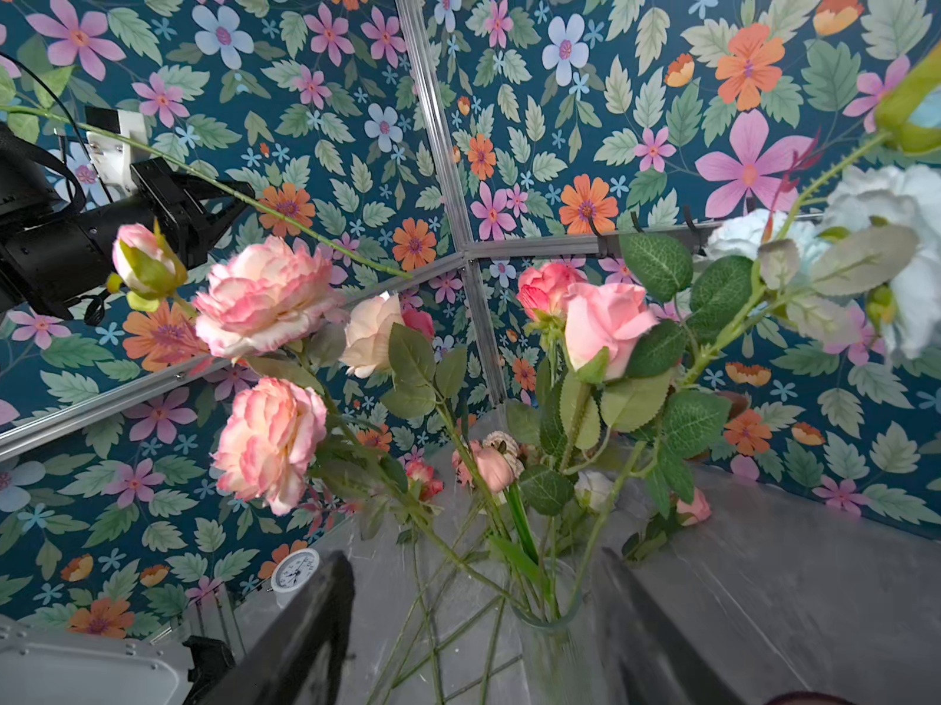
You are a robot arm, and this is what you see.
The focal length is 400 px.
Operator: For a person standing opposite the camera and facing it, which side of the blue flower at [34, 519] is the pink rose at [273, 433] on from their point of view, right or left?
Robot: left
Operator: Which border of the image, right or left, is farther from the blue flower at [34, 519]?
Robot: right
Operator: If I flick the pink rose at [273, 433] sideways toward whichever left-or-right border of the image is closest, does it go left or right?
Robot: left
